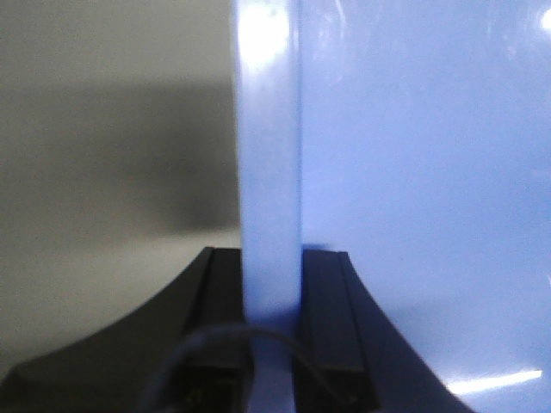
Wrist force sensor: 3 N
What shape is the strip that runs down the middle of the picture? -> It is a long, nearly straight vertical band with smooth edges.
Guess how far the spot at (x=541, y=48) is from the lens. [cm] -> 14.3 cm.
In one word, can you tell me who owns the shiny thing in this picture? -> Unknown
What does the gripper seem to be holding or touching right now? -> Its dark fingers appear to be closed on the rim of a smooth, shiny, pale blue object.
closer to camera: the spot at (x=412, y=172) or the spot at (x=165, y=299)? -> The spot at (x=165, y=299).
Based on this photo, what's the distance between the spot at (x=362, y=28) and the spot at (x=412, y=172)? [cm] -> 4.9 cm.
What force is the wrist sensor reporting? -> The wrist sensor is reporting a force of 3 N.
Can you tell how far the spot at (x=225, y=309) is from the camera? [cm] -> 8.6 cm.
